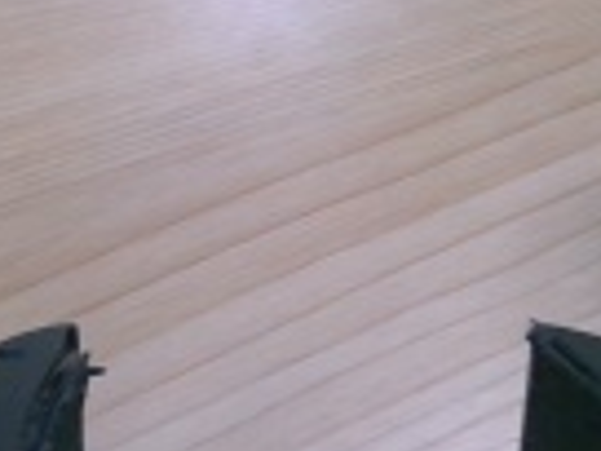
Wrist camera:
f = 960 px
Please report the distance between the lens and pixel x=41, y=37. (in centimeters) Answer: Roughly 22.1 centimeters
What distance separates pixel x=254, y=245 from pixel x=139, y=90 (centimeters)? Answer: Roughly 4.8 centimeters
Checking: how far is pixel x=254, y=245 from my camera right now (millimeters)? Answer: Roughly 193 millimeters
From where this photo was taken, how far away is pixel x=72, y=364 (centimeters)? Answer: Roughly 9.6 centimeters
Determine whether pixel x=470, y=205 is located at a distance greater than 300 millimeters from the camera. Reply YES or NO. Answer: NO
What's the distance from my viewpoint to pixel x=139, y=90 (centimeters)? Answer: Roughly 21.5 centimeters
